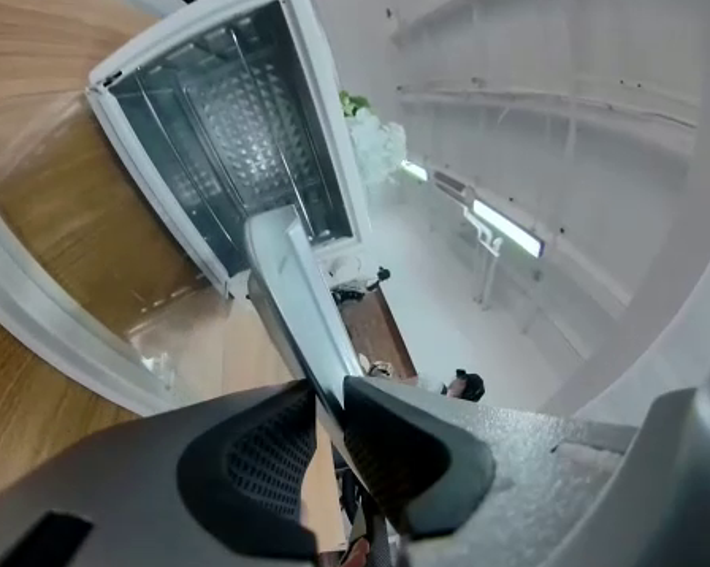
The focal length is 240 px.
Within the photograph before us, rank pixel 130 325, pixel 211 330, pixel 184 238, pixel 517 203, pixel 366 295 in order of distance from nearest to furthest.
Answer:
pixel 130 325 → pixel 184 238 → pixel 211 330 → pixel 517 203 → pixel 366 295

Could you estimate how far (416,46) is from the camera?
129.03 inches

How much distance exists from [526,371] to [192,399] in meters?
3.67

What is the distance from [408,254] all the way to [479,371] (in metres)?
2.56

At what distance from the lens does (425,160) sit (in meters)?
4.70

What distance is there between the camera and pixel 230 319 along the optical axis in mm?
380

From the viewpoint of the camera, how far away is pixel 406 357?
334.5 centimetres

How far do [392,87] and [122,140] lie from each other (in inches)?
239.89

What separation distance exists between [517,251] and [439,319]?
148.5 cm

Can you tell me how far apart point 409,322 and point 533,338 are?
1810mm

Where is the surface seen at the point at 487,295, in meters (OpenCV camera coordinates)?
(1.965, 0.205, 3.383)

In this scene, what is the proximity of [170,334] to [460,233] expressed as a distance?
451.3 cm

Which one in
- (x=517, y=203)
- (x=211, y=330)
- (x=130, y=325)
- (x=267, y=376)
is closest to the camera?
(x=130, y=325)

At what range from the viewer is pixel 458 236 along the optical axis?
419.7cm

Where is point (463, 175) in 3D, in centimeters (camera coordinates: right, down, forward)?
(194.8, -186.2, 379.7)

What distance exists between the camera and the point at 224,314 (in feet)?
1.19

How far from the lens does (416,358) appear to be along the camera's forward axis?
3280 millimetres

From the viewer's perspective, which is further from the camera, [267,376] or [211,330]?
[267,376]

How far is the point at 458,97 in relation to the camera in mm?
2828

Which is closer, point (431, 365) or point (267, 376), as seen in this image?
point (267, 376)

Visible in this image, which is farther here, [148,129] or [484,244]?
[484,244]

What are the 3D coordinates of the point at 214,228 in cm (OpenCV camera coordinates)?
(-22.4, -8.4, 33.7)

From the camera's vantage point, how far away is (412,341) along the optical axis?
11.389 ft
